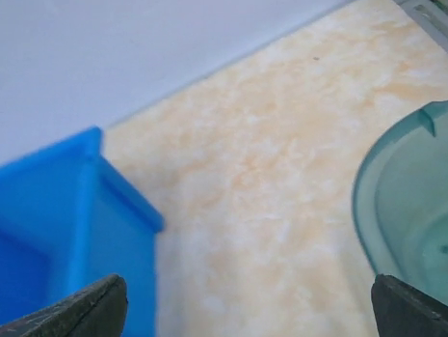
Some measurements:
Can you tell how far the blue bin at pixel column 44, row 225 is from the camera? around 414 mm
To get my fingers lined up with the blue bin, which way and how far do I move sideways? left by 213 mm
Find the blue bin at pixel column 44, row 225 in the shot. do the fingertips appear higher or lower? lower
